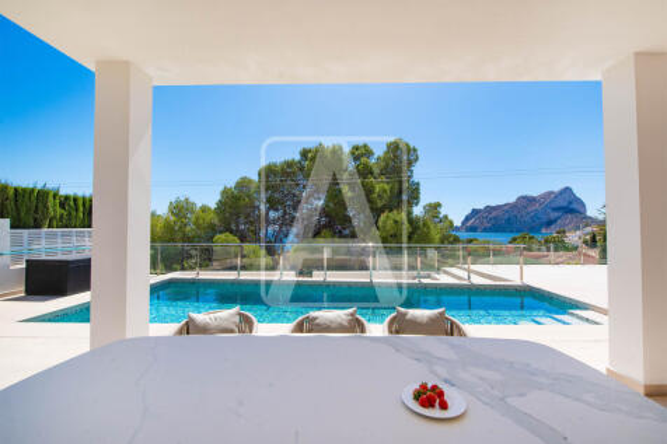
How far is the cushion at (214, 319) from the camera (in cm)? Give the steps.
Opposite edges: (187, 321), (239, 320)
True size ≈ 36.0 cm
Apparent size = √((239 - 187)² + (321 - 320)²) = 52 px
Focal length ≈ 280 px
Distance from the camera = focal length × true size / apparent size = 280 × 36.0 / 52 = 193.8 cm
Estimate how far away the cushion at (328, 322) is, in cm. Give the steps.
Opposite edges: (304, 321), (357, 320)
True size ≈ 36.1 cm
Apparent size = √((357 - 304)² + (321 - 320)²) = 53 px
Distance from the camera = focal length × true size / apparent size = 280 × 36.1 / 53 = 190.7 cm
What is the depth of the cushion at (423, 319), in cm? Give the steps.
Opposite edges: (394, 321), (447, 322)
True size ≈ 36.9 cm
Apparent size = √((447 - 394)² + (322 - 321)²) = 53 px
Distance from the camera = focal length × true size / apparent size = 280 × 36.9 / 53 = 194.9 cm
